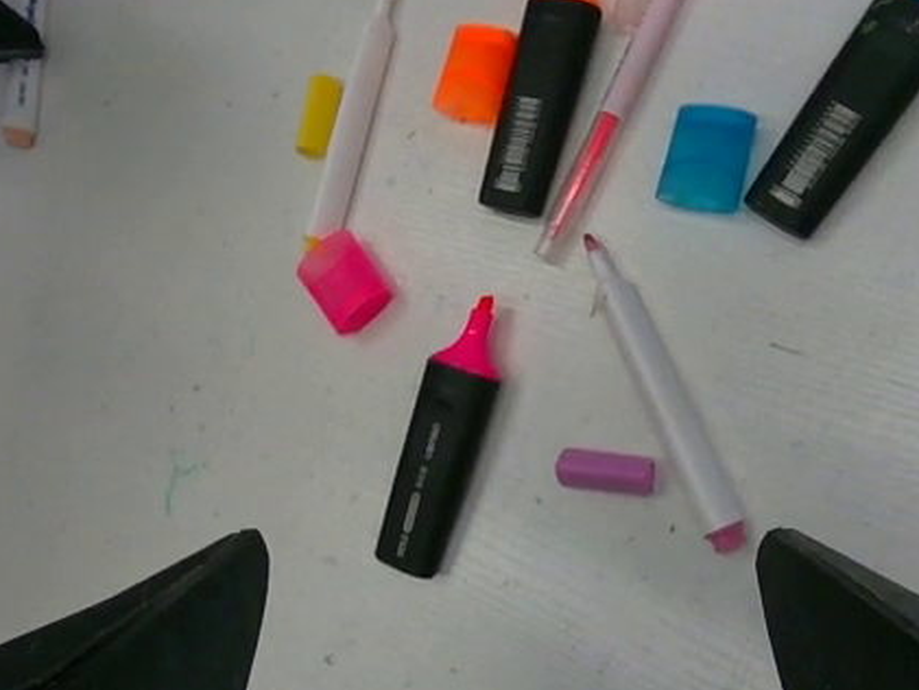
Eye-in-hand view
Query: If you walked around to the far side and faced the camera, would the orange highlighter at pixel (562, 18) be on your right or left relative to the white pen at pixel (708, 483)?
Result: Right
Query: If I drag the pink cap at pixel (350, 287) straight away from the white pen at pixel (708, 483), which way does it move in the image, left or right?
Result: Left
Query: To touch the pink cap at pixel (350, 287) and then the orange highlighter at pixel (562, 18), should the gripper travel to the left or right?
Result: Right
